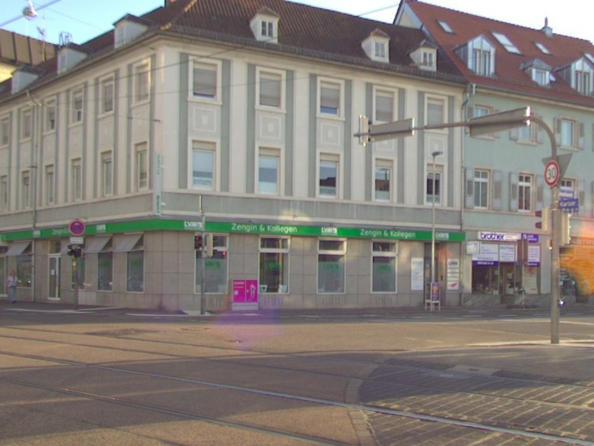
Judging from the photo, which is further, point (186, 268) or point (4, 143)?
point (4, 143)

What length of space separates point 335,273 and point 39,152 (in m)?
17.5

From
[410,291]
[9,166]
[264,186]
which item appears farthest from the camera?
[9,166]

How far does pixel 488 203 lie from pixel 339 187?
28.6 ft

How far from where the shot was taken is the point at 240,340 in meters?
14.3

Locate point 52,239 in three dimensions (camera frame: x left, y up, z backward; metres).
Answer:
(12.62, -0.84, -34.15)

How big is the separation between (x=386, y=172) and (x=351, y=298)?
6309mm

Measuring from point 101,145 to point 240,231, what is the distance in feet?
27.1

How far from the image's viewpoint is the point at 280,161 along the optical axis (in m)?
29.1

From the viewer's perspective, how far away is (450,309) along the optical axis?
30409 millimetres

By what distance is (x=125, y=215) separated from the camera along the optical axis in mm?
28821

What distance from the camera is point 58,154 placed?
111ft

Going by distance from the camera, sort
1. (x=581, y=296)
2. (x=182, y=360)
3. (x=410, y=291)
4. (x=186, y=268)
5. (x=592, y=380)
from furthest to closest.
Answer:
(x=581, y=296)
(x=410, y=291)
(x=186, y=268)
(x=182, y=360)
(x=592, y=380)

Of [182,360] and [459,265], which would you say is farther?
[459,265]

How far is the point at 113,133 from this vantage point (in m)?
30.0

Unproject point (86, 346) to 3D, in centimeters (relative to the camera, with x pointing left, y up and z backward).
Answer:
(404, -234, -1254)

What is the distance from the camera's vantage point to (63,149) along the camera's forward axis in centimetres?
3343

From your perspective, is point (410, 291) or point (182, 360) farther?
point (410, 291)

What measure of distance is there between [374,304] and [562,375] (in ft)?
69.8

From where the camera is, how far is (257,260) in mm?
28214

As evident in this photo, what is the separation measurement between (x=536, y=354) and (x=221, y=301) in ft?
57.7

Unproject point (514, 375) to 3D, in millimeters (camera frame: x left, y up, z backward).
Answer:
(-3174, -2163, -9021)

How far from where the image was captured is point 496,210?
3314cm
